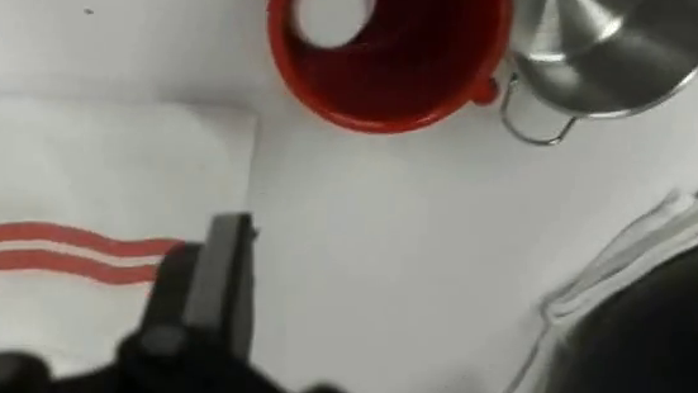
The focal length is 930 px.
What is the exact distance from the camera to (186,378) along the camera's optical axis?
4.28 inches

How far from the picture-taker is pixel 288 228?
46.0cm

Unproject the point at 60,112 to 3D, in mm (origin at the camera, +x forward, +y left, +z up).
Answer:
(419, 131, 38)

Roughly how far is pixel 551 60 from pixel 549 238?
0.099 m

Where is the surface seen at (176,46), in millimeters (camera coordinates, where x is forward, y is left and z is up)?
(413, 77, 68)

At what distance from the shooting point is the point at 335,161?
1.469 feet

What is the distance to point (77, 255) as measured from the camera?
17.71 inches

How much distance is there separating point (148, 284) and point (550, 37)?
228 mm

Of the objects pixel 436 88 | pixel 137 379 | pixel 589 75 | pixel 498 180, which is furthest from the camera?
pixel 498 180

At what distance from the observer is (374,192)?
457mm

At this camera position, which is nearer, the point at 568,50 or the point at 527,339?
the point at 568,50

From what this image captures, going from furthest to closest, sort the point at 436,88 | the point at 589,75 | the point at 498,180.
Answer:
1. the point at 498,180
2. the point at 589,75
3. the point at 436,88

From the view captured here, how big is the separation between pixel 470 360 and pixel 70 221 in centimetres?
22.1

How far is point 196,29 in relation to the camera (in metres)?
0.411

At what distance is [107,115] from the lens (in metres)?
0.422

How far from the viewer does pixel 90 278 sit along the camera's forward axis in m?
0.456

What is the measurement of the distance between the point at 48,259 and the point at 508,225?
22.8 cm

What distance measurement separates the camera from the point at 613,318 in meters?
0.454

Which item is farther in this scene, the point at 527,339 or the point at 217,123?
the point at 527,339

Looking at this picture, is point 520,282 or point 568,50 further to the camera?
point 520,282

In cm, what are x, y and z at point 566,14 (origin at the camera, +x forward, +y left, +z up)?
(42.5, -10.0, 8.4)

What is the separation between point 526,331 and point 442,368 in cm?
4.9

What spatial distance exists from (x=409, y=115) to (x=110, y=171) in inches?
6.17
